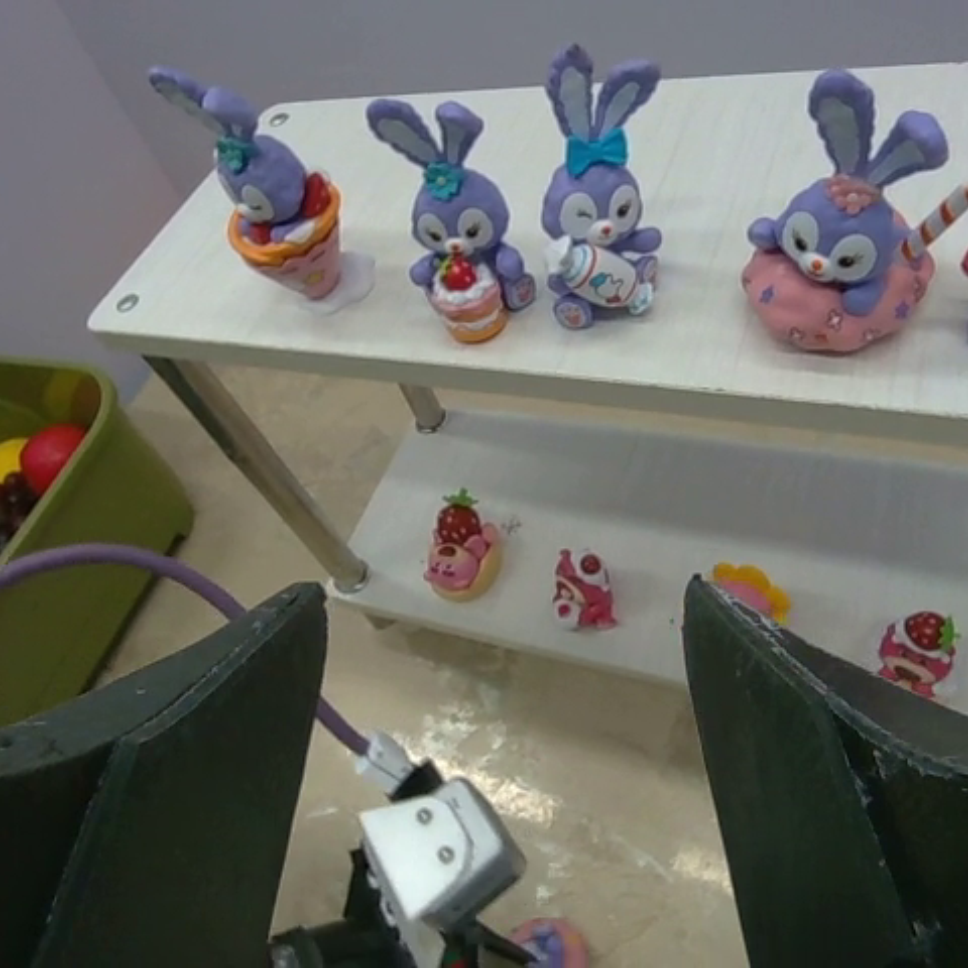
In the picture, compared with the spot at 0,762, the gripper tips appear higher.
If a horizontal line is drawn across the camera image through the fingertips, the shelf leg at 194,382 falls above it.
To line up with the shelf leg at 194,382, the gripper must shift left.
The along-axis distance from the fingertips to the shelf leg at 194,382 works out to 245 mm.
